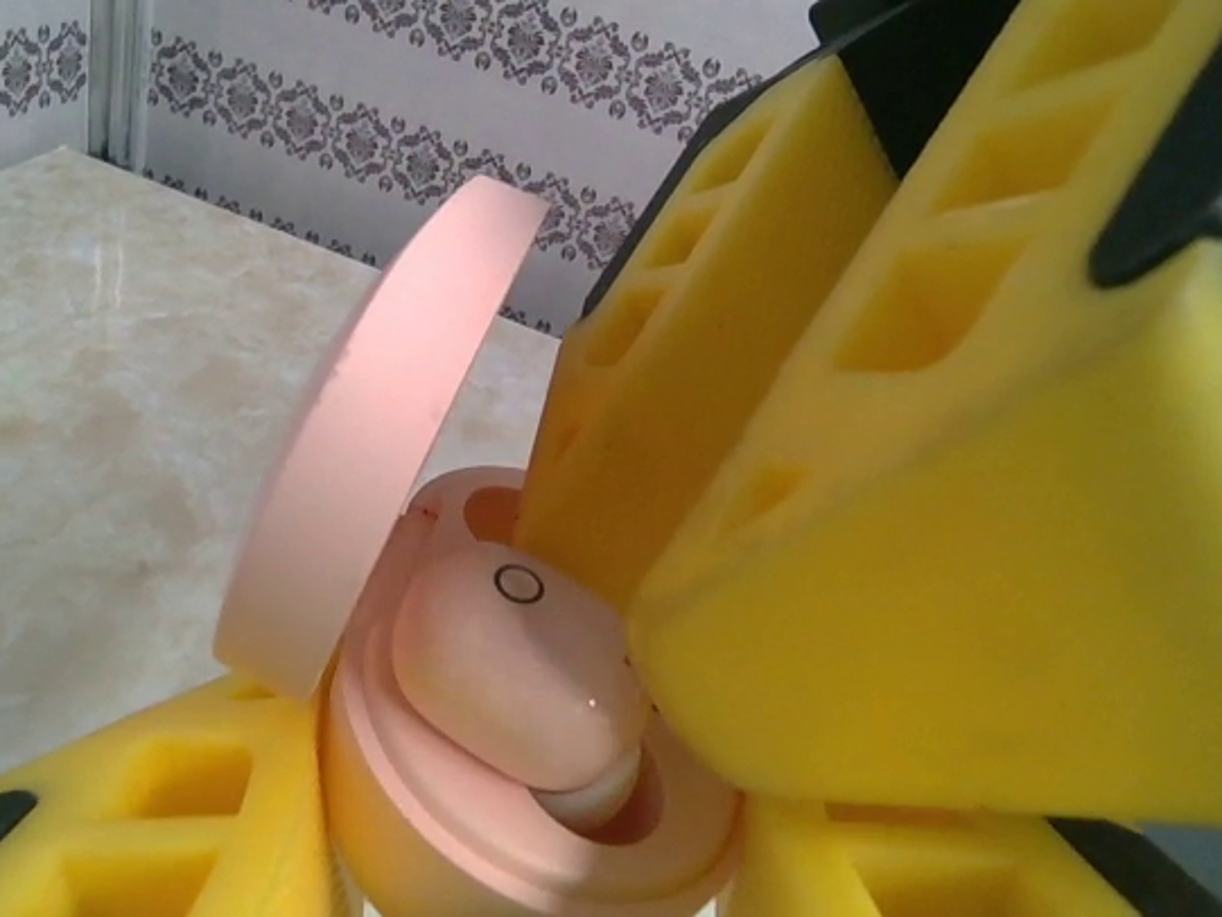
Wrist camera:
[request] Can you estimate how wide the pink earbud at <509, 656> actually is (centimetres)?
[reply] The width across the pink earbud at <509, 656> works out to 2.4 centimetres.
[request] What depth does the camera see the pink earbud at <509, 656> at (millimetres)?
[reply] The distance from the camera to the pink earbud at <509, 656> is 72 millimetres.
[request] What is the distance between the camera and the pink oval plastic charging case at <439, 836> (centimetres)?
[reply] From where the picture was taken, the pink oval plastic charging case at <439, 836> is about 6.6 centimetres away.
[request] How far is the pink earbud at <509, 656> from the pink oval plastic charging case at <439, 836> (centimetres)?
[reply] The actual distance between the pink earbud at <509, 656> and the pink oval plastic charging case at <439, 836> is close to 1.4 centimetres.
